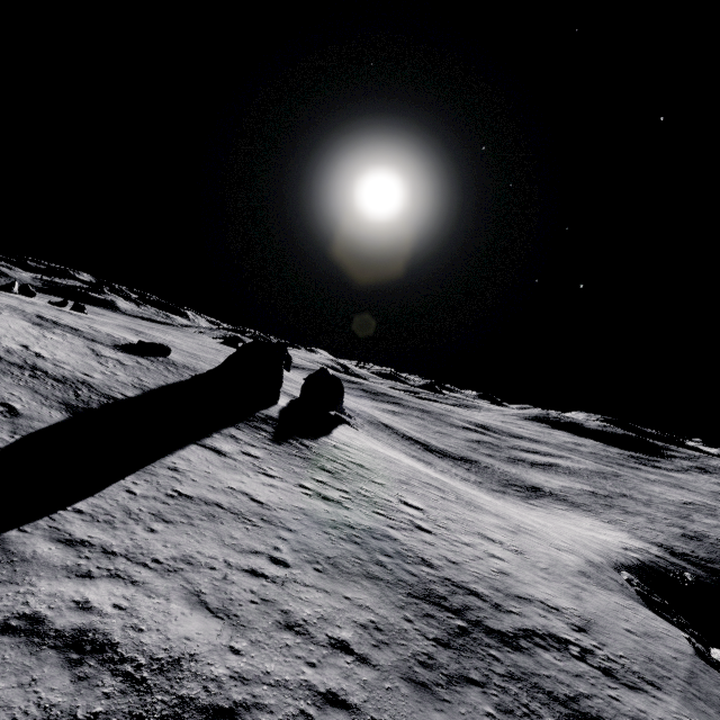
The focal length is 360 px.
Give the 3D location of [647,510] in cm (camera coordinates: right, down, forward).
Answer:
(5874, 3069, 7356)

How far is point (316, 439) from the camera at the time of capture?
2925 cm

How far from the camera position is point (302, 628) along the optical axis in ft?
30.4

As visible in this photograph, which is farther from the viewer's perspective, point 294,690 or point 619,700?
point 619,700

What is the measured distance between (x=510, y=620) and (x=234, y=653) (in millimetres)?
9712

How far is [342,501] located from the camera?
18125mm

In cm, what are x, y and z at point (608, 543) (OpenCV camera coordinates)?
(3004, 2227, 4359)

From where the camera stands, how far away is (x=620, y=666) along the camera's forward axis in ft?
39.9

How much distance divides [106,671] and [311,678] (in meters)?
4.06

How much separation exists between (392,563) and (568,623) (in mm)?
7132

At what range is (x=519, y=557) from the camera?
18.9 meters

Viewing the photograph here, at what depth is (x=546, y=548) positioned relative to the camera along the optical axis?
22734mm

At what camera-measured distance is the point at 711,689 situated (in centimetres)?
1291

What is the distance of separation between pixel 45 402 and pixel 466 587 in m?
20.7

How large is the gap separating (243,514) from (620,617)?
55.9 ft

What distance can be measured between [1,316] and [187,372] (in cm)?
1391

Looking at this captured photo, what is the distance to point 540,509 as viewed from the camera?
5753 centimetres

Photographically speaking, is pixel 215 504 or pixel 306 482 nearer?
pixel 215 504

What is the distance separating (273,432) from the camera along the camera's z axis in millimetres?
26625

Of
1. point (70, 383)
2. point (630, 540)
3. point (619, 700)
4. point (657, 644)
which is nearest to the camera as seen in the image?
point (619, 700)

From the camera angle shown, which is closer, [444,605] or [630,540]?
[444,605]

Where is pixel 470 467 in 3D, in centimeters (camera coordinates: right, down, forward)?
(2234, 2166, 7256)

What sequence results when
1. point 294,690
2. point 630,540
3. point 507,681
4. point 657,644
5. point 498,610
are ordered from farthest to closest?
point 630,540 → point 657,644 → point 498,610 → point 507,681 → point 294,690
